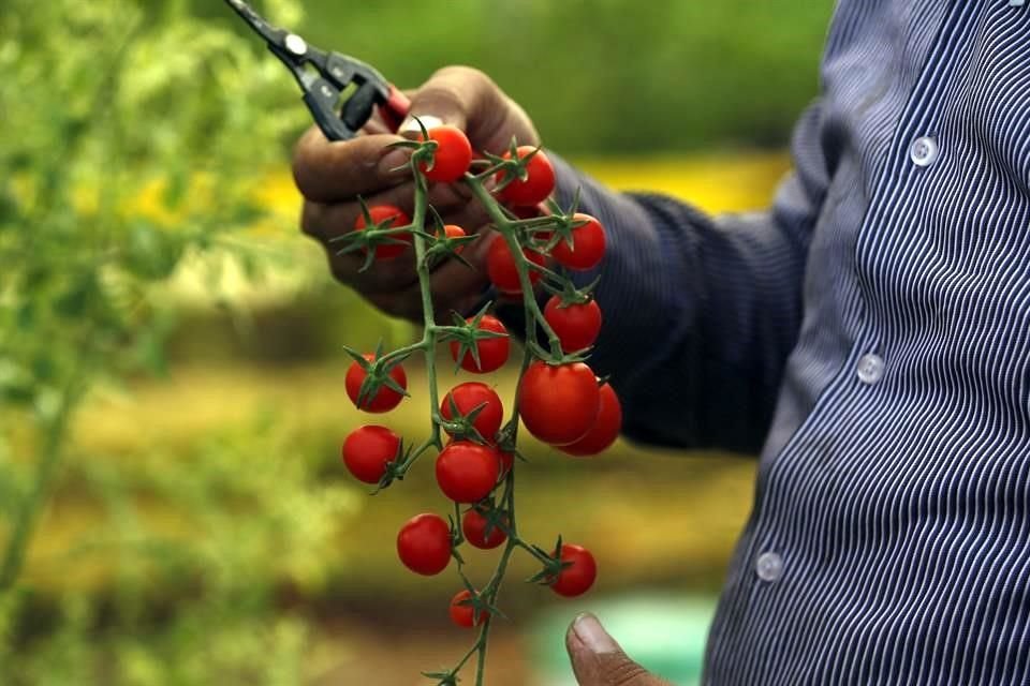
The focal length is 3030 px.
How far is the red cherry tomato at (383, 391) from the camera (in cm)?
106.6
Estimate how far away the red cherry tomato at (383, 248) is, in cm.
110.6
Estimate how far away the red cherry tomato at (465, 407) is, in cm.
105.8
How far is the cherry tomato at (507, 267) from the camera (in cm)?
109.5
